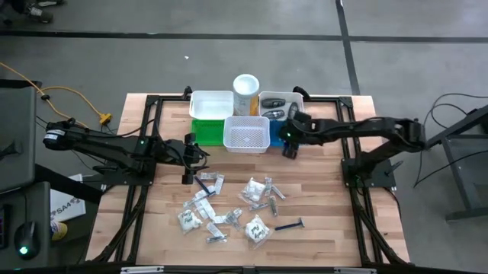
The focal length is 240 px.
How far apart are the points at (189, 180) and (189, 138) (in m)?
0.144
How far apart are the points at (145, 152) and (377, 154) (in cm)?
76.5
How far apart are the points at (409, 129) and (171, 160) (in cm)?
72.9
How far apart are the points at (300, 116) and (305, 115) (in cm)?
2.0
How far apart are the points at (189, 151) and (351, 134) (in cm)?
51.4
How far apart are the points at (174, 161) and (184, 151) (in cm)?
4.8
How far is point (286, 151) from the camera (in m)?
0.928
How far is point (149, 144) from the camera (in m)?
0.766
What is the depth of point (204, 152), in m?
0.904
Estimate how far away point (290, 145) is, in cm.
95.0
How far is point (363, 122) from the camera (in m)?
0.721
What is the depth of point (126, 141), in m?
0.739
